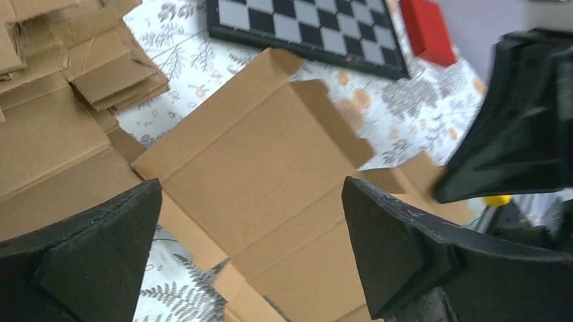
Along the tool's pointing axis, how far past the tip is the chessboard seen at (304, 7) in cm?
Approx. 33.7 centimetres
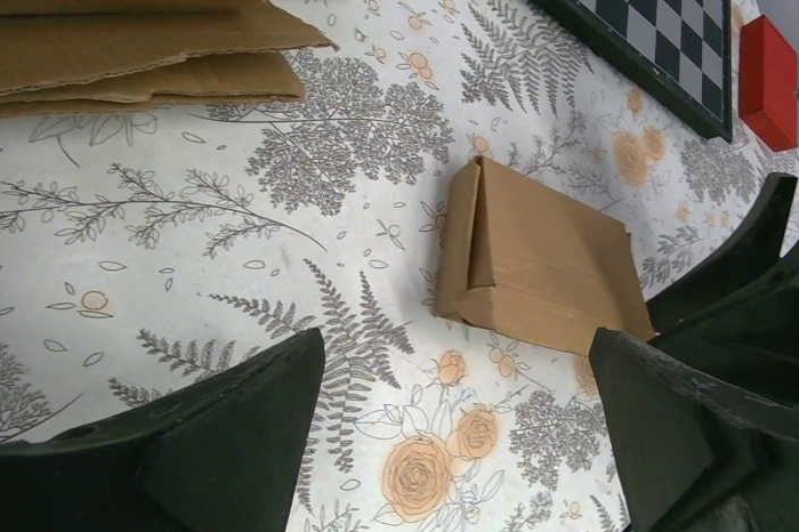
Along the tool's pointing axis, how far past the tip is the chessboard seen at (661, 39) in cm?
Approx. 33.7 centimetres
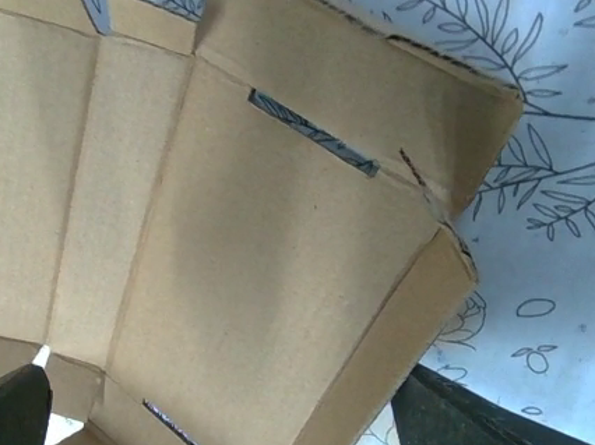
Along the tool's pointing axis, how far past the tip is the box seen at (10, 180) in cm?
Approx. 6.7 centimetres
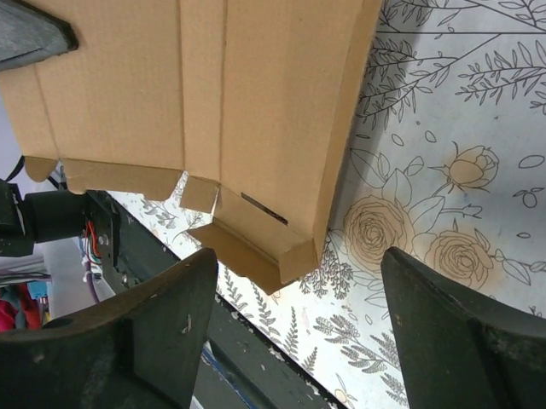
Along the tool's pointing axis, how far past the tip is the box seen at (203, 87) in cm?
Approx. 10.2 centimetres
